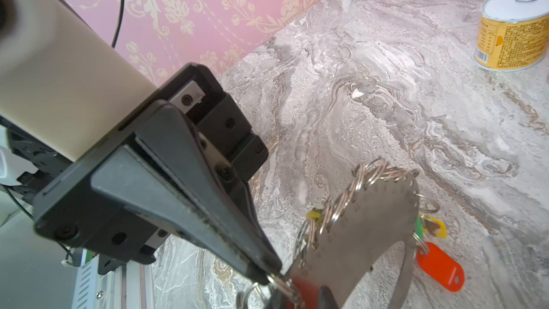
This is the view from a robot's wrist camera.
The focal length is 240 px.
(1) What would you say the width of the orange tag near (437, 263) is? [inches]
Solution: Best guess: 0.9 inches.
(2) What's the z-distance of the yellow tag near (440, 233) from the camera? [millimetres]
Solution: Roughly 220 millimetres from the viewpoint.
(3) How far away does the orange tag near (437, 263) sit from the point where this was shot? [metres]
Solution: Its depth is about 0.205 metres.
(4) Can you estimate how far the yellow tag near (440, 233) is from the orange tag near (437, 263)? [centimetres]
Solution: About 2.8 centimetres.
